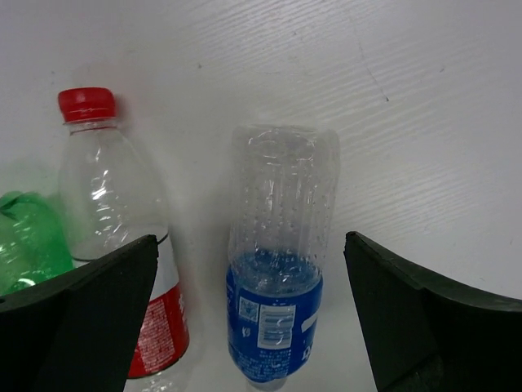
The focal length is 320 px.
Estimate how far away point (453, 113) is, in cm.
20.8
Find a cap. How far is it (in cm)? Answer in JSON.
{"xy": [84, 104], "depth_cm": 19.0}
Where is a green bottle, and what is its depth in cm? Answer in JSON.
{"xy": [35, 255], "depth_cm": 21.1}
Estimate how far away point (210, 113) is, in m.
0.22
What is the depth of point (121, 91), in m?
0.22
